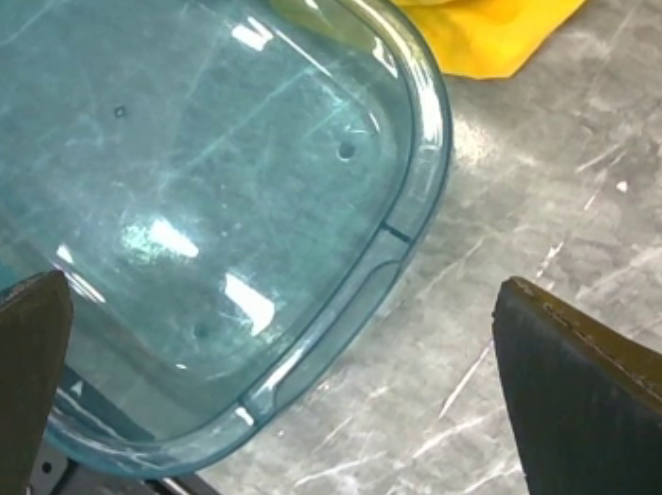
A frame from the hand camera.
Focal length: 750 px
Camera-to-spot at pixel <52, 36> range?
~0.432 meters

I'd like to know the distance between the spot at pixel <615, 418> and the spot at pixel <205, 399>.
~0.337 meters

please estimate depth for the spot at pixel <205, 399>
~0.408 meters

Does the spot at pixel <207, 475> fall at a range of less than 0.2 meters from the camera? Return a boolean.
False

Give the depth of the spot at pixel <615, 418> relative to the camera.
~0.093 meters

